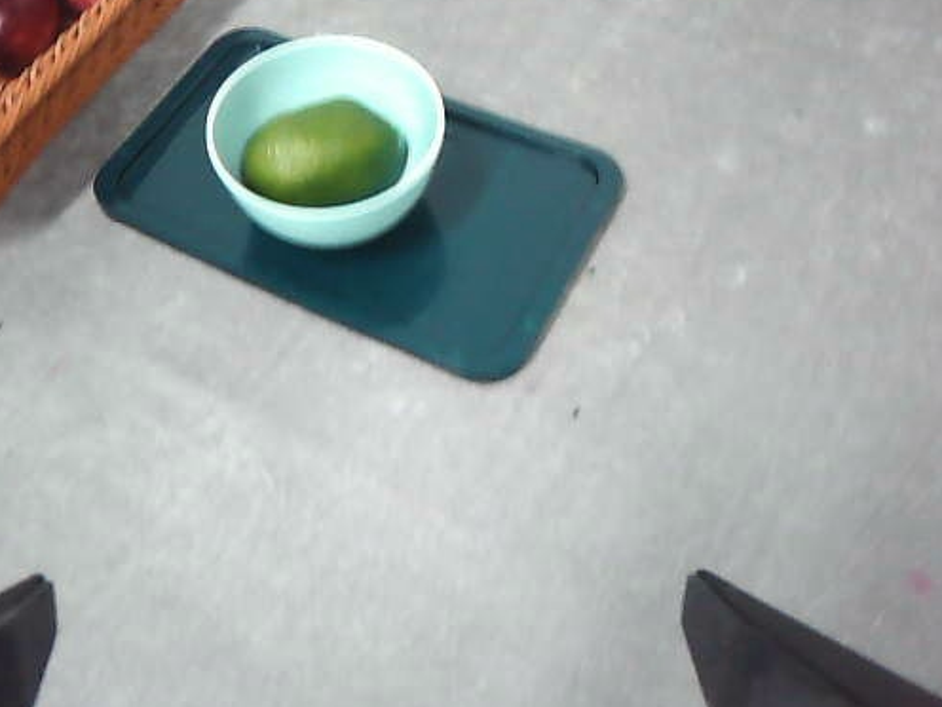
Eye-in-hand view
| the teal bowl at pixel (318, 75) width estimate | 117 millimeters |
| distance camera to the grey table at pixel (318, 571) | 384 millimeters |
| dist the avocado at pixel (325, 152) to the tray at pixel (525, 248) | 118 millimeters |
| the grey table at pixel (318, 571) distance from the dark purple fruit at pixel (2, 6) | 358 millimeters |
